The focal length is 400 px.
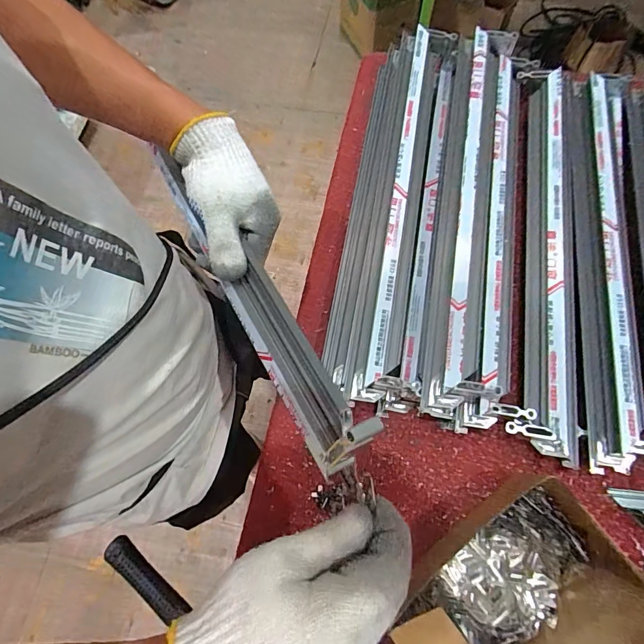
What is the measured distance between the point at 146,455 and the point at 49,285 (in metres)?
0.173

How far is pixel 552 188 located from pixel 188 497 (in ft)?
1.810

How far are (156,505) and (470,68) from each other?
663 millimetres

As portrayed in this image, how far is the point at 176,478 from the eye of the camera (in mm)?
397

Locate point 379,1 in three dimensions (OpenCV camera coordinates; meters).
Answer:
(0.281, -1.558, 1.937)

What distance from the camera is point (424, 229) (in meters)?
0.517

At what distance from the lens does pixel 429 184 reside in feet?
1.762

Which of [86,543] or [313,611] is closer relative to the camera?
[313,611]

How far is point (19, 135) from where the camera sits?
0.183 m

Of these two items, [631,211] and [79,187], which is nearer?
[79,187]

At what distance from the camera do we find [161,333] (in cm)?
30.1

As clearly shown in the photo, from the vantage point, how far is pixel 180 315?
1.063ft

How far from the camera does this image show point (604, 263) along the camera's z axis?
1.473 ft

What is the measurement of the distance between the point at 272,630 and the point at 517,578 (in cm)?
28.6

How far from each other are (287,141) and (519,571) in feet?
5.979

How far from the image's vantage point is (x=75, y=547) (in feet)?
3.826

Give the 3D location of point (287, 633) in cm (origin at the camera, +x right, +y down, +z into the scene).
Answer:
(-1.9, 17.6, 22.5)

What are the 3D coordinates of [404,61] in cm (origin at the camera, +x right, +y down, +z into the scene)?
(12.0, -37.9, 57.9)

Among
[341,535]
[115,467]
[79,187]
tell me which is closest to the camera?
[79,187]

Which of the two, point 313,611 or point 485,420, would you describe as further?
point 485,420

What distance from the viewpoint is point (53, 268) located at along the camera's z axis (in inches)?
8.49

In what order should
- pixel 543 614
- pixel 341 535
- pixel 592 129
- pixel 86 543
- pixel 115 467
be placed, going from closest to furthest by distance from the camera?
pixel 341 535
pixel 115 467
pixel 543 614
pixel 592 129
pixel 86 543

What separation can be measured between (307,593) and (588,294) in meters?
0.410
